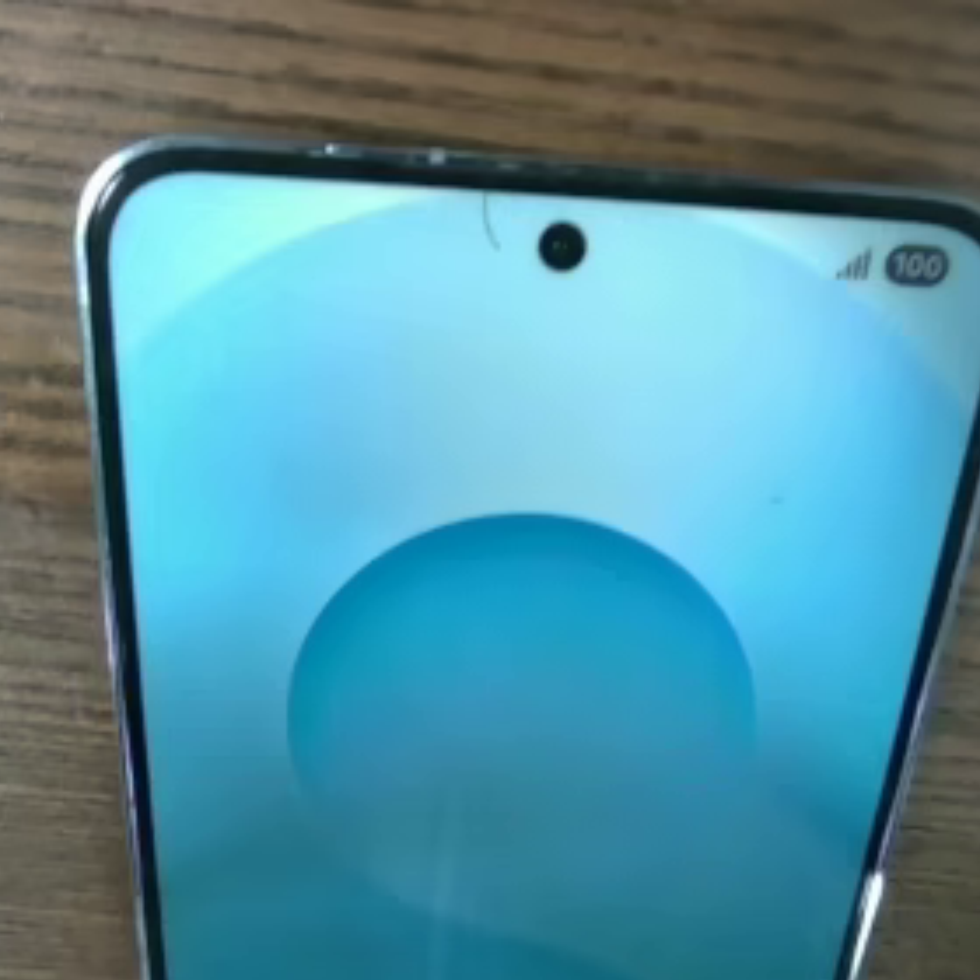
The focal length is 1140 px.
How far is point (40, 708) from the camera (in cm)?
10.9
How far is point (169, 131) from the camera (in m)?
0.088
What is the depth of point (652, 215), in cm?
8.4
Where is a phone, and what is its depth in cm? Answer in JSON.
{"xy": [547, 418], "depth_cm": 9.0}
